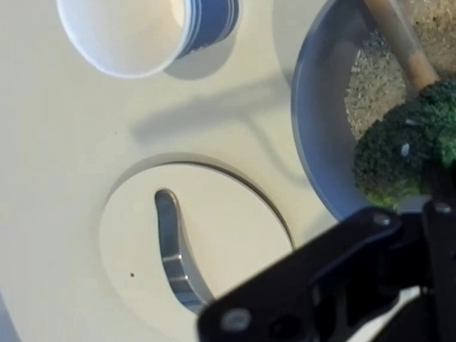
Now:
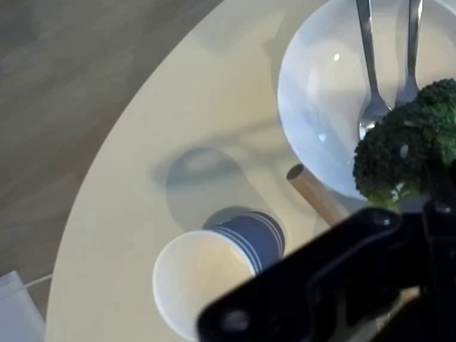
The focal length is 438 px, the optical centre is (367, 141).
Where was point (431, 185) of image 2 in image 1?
on the gripper
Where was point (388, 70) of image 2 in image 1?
out of view
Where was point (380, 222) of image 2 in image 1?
on the gripper
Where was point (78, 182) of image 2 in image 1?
hidden
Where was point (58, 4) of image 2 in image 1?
out of view
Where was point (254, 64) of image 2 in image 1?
out of view
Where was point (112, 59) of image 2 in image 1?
out of view
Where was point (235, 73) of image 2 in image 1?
out of view
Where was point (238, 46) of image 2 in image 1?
out of view
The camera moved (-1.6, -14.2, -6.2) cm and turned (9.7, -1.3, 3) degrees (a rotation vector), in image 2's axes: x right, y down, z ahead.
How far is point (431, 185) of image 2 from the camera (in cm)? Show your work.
Same point in image 1: it moves with the camera, so can't triangulate
Depth by eye ≈ 14.5 cm
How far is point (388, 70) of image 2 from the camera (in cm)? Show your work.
Same point in image 1: out of view, so can't triangulate
Depth by eye ≈ 39.8 cm
